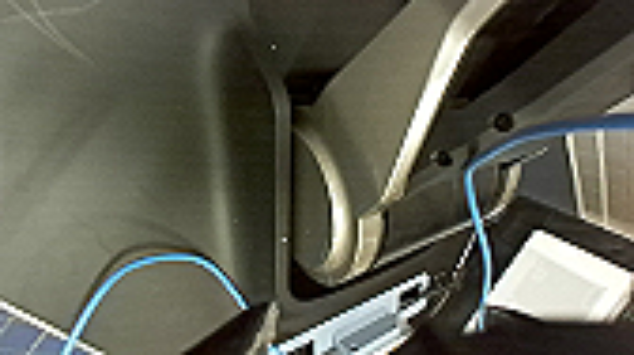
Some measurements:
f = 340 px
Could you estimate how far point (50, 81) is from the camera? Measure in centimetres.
17 cm
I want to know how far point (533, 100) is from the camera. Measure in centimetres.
13 cm
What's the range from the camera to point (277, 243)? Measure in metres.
0.24 m
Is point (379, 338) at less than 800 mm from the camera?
yes
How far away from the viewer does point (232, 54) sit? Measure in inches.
8 in
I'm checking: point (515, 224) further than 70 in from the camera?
no
